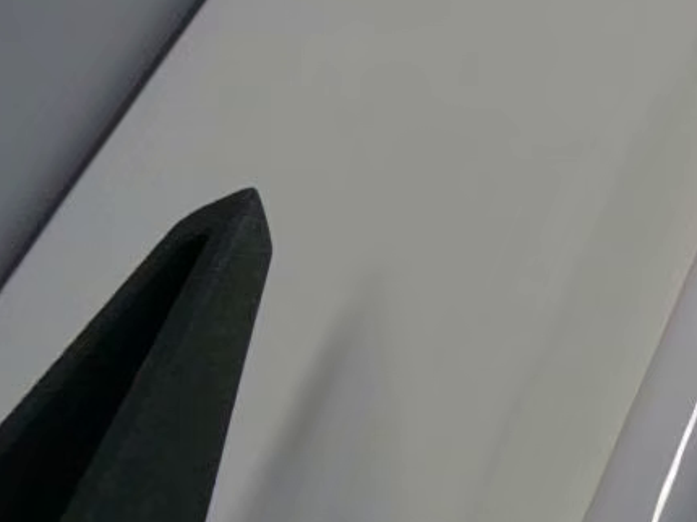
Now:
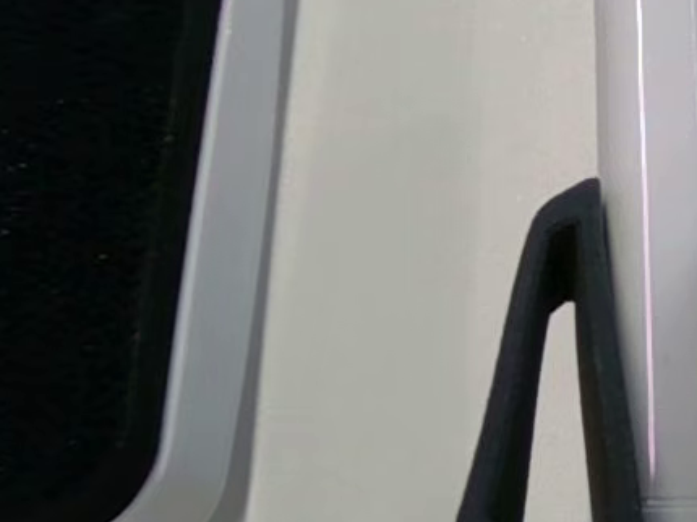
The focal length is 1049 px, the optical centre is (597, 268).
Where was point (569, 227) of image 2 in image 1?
moved
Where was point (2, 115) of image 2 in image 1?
out of view
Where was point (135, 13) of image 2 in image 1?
out of view
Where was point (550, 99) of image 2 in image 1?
out of view
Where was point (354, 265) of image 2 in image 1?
out of view
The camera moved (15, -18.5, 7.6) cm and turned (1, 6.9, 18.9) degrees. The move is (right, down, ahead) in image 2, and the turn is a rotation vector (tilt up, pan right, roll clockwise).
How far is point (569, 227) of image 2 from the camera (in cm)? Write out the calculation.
Same point in image 1: it moved, so can't triangulate
Depth by eye ≈ 12.2 cm
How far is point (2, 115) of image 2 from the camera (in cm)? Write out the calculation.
Same point in image 1: out of view, so can't triangulate
Depth by eye ≈ 15.5 cm
